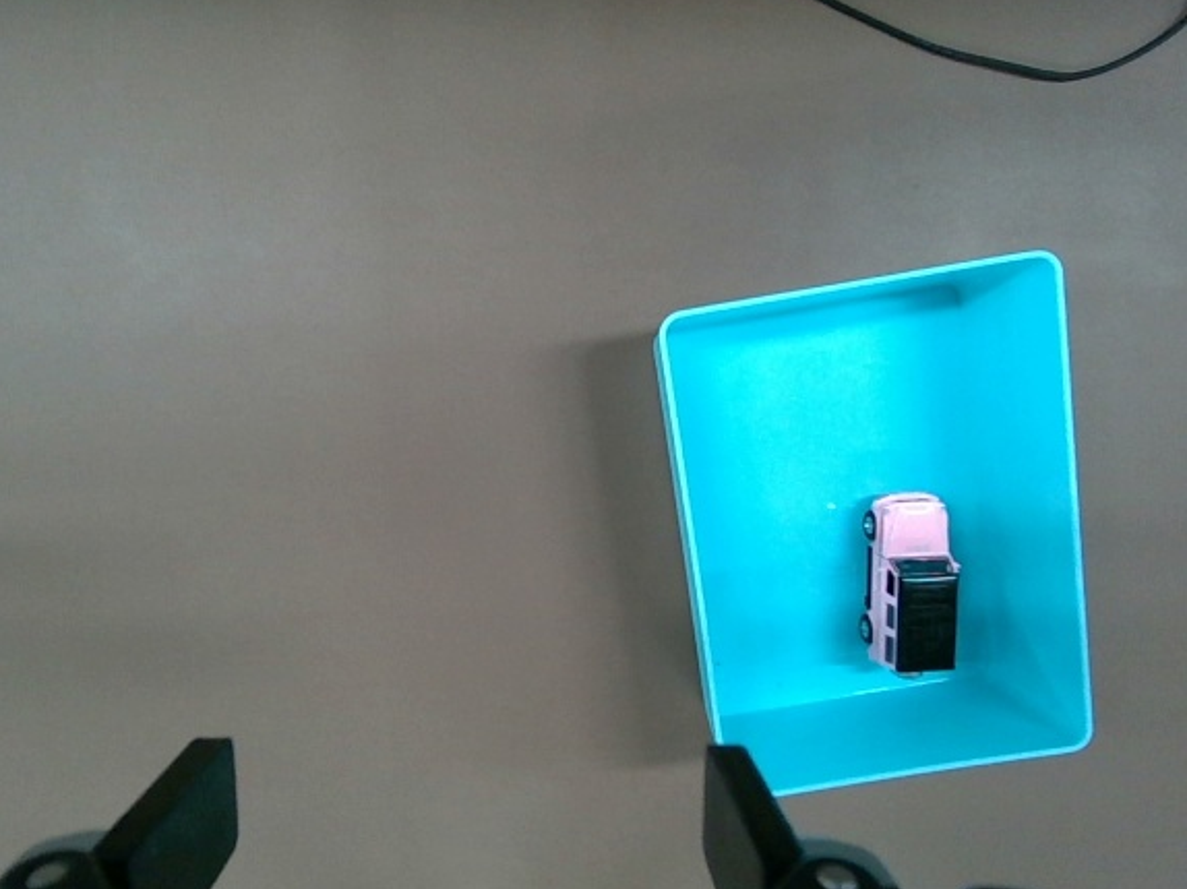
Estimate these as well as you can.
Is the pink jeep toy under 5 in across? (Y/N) Y.
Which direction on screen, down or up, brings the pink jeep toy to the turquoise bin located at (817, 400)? Up.
